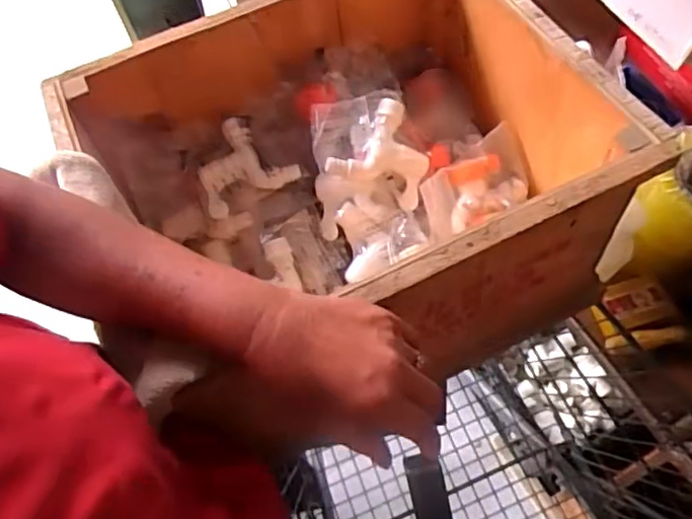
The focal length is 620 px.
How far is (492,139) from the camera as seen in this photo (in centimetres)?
65.2

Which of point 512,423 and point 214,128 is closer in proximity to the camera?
point 214,128

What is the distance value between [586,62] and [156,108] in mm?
408

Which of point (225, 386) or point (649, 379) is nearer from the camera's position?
point (225, 386)

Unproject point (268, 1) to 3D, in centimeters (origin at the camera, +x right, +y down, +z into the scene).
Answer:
(-7.4, -24.9, 59.5)

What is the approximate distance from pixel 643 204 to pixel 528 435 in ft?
1.310

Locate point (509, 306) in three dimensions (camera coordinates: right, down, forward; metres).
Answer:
(0.157, 0.045, 0.592)

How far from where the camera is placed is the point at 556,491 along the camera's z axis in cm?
93.3

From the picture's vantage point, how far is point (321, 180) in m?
0.632

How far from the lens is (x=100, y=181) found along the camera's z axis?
1.640 feet

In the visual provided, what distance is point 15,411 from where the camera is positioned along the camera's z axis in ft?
0.917

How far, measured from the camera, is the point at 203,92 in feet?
2.078

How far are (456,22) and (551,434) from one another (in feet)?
2.226

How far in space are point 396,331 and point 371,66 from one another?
1.292 feet

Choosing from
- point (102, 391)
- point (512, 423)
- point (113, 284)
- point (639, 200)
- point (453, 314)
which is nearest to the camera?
point (102, 391)

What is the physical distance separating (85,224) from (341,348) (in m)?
0.177

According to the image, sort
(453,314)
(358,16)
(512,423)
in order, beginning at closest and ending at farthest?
1. (453,314)
2. (358,16)
3. (512,423)

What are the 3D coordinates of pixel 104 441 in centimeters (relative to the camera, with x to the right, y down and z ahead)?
(-12.0, 9.1, 30.8)

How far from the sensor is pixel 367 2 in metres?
0.688

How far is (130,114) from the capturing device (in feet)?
2.015

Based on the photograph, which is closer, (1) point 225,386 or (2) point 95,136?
(1) point 225,386

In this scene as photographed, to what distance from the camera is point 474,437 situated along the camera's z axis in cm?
94.6

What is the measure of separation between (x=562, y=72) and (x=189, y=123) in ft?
1.241
